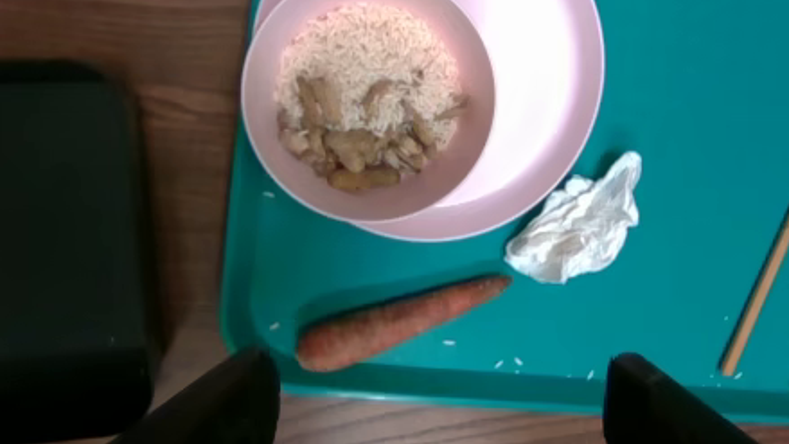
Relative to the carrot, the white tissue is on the right in the image.
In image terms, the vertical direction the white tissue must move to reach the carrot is down.
